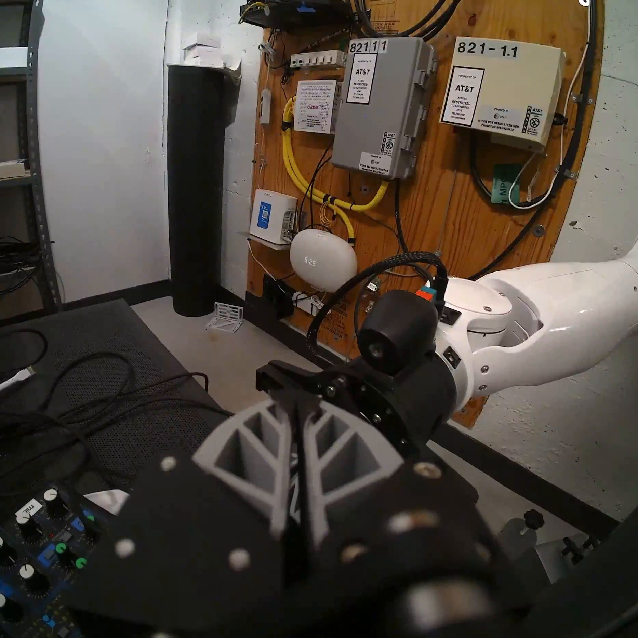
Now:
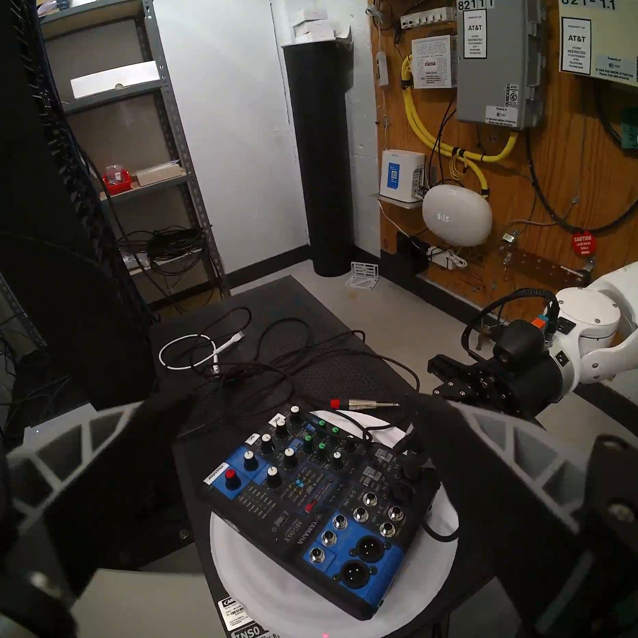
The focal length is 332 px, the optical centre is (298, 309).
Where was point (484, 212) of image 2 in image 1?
[350, 259]
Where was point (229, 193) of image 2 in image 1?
[82, 208]
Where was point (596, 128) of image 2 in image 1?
[466, 184]
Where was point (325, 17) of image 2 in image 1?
[217, 46]
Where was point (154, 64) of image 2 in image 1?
[25, 50]
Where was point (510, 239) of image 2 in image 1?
[373, 288]
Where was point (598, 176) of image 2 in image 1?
[462, 231]
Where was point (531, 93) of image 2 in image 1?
[407, 143]
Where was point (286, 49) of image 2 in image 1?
[172, 69]
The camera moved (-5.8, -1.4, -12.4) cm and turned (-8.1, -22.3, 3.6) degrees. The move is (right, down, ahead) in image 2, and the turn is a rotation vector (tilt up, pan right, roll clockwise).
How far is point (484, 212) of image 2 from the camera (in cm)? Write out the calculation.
In image 1: (350, 259)
Lens distortion: too large to triangulate
Depth by eye ≈ 106.8 cm
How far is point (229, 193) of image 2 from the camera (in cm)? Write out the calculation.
In image 1: (82, 208)
Lens distortion: too large to triangulate
Depth by eye ≈ 176.6 cm
